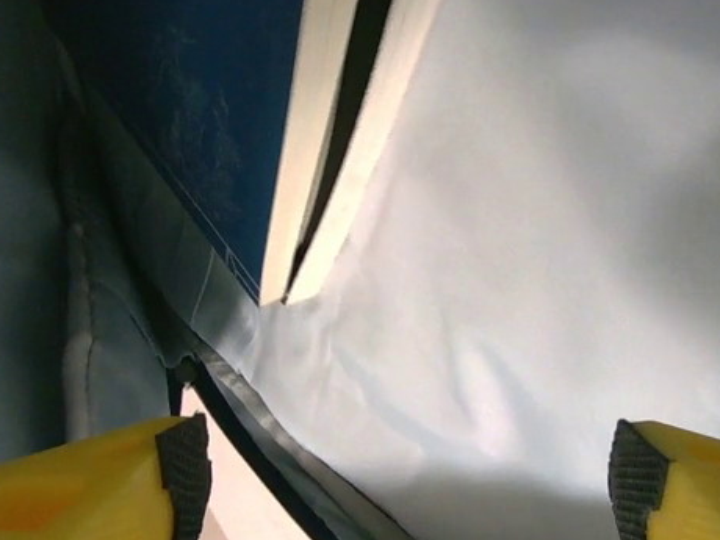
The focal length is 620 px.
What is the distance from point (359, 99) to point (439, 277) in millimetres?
55

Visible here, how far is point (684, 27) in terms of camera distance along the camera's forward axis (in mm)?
100

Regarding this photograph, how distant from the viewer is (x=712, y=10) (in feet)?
0.314

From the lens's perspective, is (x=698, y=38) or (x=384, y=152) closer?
(x=698, y=38)

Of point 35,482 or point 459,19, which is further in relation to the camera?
point 459,19

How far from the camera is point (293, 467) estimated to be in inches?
9.74

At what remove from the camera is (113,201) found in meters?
0.280

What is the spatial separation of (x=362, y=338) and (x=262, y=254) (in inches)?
1.83

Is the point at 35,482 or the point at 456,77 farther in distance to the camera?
the point at 456,77

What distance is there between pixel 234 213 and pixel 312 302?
48 mm

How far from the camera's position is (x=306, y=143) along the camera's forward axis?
0.153 metres

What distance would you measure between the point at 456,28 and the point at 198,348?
0.195m

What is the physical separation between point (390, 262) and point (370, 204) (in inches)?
0.74

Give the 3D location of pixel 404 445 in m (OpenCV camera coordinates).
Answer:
(0.015, 0.058, 0.207)

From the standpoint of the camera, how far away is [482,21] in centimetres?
13.1

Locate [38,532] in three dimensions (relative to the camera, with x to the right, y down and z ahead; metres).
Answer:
(-0.032, 0.026, 0.065)

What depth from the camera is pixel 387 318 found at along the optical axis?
0.647ft

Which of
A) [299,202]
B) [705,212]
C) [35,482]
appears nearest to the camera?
[35,482]

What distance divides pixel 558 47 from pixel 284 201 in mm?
81

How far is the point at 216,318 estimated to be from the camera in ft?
0.883

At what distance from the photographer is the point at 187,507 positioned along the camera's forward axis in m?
0.091

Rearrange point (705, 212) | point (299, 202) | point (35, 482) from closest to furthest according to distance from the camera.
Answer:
point (35, 482) < point (705, 212) < point (299, 202)

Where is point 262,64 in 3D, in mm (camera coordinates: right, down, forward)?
(-23, -48, 142)
